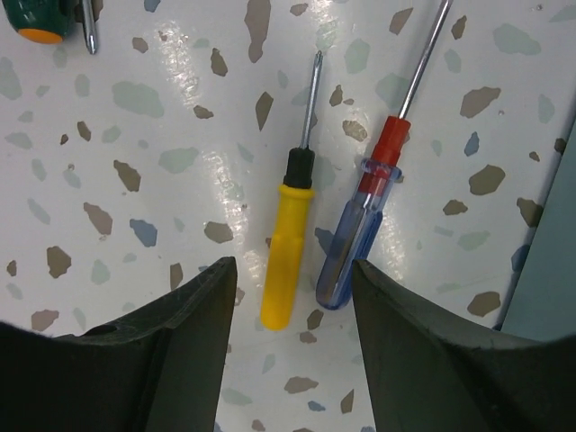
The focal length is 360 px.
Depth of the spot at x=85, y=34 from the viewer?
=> about 17.2 centimetres
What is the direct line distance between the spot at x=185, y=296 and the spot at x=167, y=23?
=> about 14.2 centimetres
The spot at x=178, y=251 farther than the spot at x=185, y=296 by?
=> about 10.2 centimetres
